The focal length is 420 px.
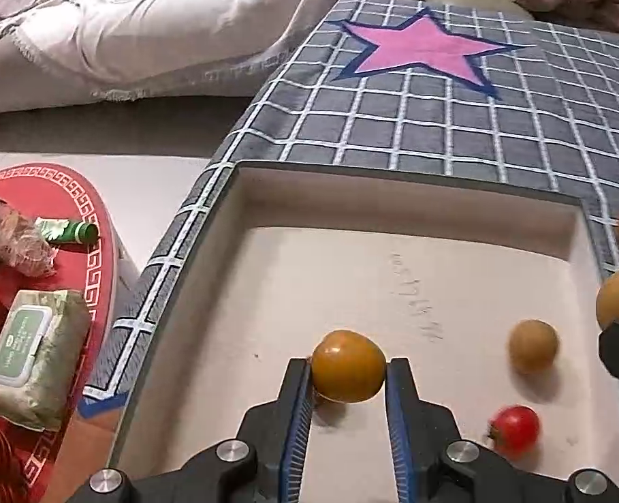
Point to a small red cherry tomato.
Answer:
[515,429]

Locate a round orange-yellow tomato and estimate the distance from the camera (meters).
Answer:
(348, 366), 0.110 meters

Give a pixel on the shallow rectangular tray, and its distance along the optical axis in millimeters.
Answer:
[400,187], 231 millimeters

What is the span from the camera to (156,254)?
240 millimetres

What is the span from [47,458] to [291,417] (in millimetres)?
412

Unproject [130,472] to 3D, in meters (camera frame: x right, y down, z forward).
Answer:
(-0.079, 0.092, 0.150)

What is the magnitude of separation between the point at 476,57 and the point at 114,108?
4.716ft

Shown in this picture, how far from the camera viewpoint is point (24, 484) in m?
0.316

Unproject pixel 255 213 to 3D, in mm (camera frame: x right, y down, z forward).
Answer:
(-33, -23, 255)

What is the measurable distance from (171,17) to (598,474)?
118.8cm

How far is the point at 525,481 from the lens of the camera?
2.58 inches

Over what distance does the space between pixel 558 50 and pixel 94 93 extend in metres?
1.306

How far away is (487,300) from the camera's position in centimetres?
20.4

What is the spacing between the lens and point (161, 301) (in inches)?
8.52

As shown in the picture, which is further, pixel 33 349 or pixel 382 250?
pixel 33 349

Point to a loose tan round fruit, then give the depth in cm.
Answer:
(532, 345), 16.2 cm

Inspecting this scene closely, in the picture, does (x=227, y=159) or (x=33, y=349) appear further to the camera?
(x=33, y=349)

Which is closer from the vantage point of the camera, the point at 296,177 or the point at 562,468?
the point at 562,468

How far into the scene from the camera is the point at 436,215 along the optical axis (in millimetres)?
234

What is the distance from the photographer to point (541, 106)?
325 millimetres

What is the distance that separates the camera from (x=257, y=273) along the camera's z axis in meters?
0.229
